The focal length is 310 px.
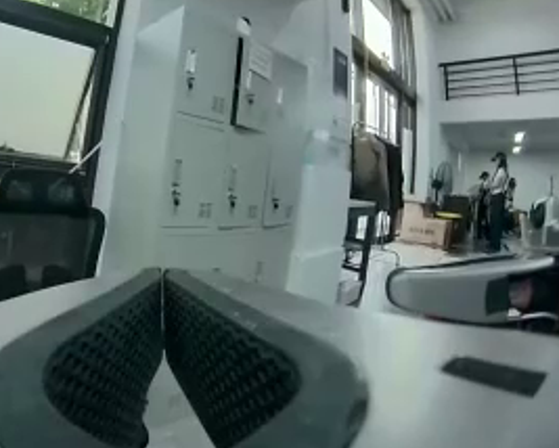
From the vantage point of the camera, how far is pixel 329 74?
9.268ft

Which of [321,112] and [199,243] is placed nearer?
[199,243]

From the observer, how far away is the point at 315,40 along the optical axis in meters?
2.58

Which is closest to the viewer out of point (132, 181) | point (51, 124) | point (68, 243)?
point (68, 243)

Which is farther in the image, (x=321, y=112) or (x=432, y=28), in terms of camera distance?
(x=432, y=28)

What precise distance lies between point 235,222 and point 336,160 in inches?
72.90

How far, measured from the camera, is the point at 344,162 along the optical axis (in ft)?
10.52

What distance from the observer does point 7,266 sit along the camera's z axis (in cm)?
84.9

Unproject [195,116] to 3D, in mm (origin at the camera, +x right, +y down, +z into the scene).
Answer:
(-312, -415, 1163)

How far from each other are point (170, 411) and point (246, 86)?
1.41m

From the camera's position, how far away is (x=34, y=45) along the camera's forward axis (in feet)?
3.71

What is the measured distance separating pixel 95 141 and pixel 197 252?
836 mm

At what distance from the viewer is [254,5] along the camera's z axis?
191.0 cm

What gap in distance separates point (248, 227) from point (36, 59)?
145.5 cm

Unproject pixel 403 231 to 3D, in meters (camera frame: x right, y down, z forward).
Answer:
(1.940, 0.165, 5.372)

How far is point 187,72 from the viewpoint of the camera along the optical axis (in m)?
1.09

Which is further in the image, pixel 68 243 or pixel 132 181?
pixel 132 181

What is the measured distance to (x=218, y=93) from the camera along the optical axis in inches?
48.67

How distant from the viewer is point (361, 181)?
10.970 feet

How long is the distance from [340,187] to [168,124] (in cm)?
130.8

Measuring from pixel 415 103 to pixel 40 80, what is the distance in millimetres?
6460

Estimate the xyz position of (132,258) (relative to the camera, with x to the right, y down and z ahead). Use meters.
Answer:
(-0.574, 0.166, 1.225)

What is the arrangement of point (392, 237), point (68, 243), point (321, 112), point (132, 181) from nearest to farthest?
point (68, 243) < point (132, 181) < point (321, 112) < point (392, 237)
